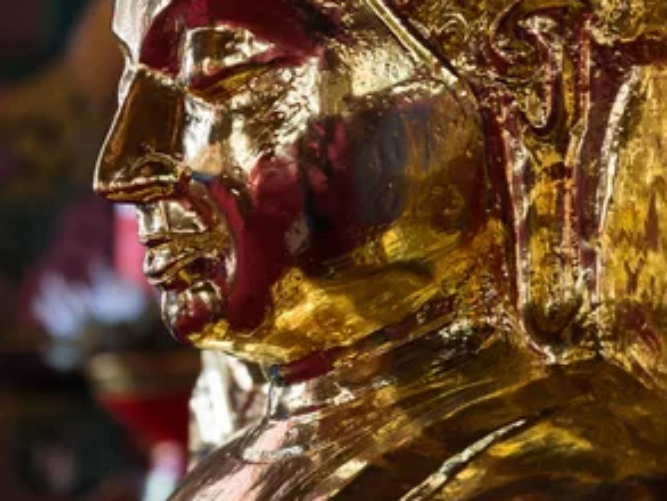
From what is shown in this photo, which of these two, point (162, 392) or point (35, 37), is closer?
point (162, 392)

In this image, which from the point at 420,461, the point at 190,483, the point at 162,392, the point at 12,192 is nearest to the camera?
the point at 420,461

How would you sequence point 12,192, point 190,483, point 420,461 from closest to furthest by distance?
point 420,461, point 190,483, point 12,192

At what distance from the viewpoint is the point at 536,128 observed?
18.7 inches

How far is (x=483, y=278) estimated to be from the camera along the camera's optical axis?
19.1 inches

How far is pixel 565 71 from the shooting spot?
0.47 metres

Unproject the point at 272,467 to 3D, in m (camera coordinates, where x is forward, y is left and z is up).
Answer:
(0.48, 0.02, -0.06)

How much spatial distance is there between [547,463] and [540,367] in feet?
0.17

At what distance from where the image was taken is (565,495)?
41 cm

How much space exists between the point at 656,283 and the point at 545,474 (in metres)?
0.07

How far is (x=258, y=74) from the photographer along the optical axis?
46 cm

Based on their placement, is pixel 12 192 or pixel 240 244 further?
pixel 12 192

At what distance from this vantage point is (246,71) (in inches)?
18.2

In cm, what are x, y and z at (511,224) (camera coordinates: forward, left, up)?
(48, -4, 1)

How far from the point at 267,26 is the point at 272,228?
2.0 inches

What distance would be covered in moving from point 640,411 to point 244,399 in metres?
0.17

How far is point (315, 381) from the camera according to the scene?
496 mm

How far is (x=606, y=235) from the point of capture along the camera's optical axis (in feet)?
1.55

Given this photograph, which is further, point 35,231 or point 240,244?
point 35,231

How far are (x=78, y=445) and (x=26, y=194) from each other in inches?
20.4

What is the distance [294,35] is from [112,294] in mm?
1823

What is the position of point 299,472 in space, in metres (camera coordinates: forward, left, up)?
(0.47, 0.01, -0.05)

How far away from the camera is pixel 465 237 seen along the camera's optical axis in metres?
0.48
